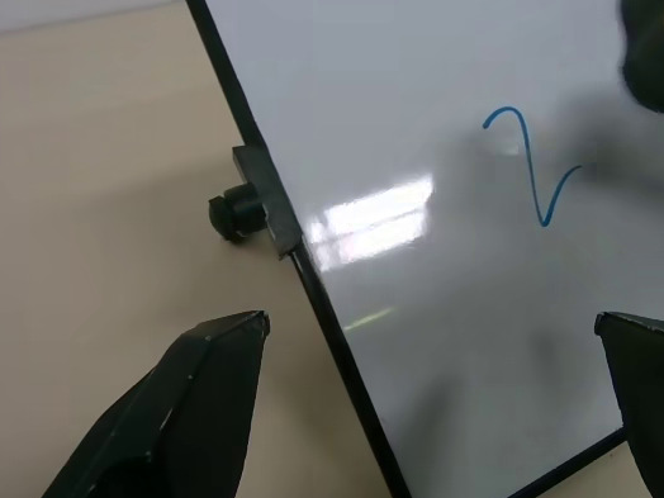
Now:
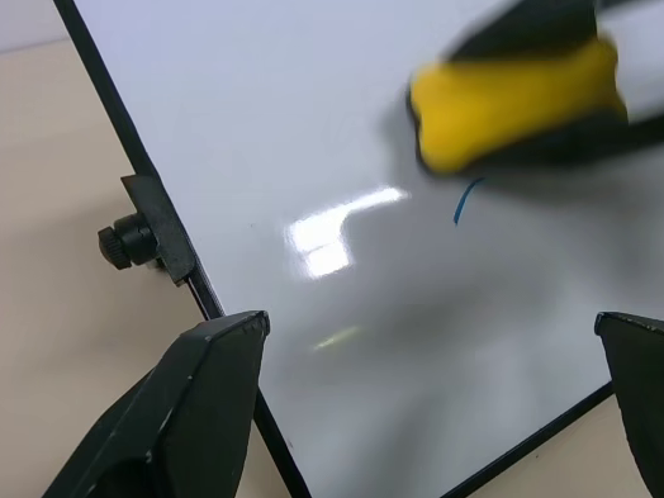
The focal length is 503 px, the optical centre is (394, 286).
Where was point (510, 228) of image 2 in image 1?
[599, 224]
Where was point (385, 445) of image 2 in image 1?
[469, 432]
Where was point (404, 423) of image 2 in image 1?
[488, 412]
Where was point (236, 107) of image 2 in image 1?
[342, 84]
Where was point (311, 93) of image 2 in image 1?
[414, 74]
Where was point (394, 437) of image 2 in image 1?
[478, 425]
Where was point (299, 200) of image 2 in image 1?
[399, 182]
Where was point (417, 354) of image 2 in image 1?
[504, 344]
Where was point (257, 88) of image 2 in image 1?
[364, 66]
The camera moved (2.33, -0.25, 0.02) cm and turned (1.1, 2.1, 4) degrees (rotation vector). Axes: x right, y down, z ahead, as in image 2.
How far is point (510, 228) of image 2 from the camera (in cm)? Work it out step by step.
Match in image 1: (599, 224)
Lens distortion: small
Corrected for the turn = (599, 224) rotated by (-1.1, -2.1, -4) degrees = (573, 221)
Disparity in x = 573 − 510 = 63 px
Pixels from centre = 573 − 394 = 179 px
Depth = (focal length × move right − pixels from centre × move ahead) / disparity = (503 × 2.33 − 179 × 0.02) / 63 = (1171.99 − 3.58) / 63 = 1168.41 / 63 = 18.5 cm
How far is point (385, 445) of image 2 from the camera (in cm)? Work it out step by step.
Match in image 1: (469, 432)
Lens distortion: small
Corrected for the turn = (469, 432) rotated by (-1.1, -2.1, -4) degrees = (461, 437)
Disparity in x = 461 − 385 = 76 px
Pixels from centre = 461 − 394 = 67 px
Depth = (focal length × move right − pixels from centre × move ahead) / disparity = (503 × 2.33 − 67 × 0.02) / 76 = (1171.99 − 1.34) / 76 = 1170.65 / 76 = 15.4 cm
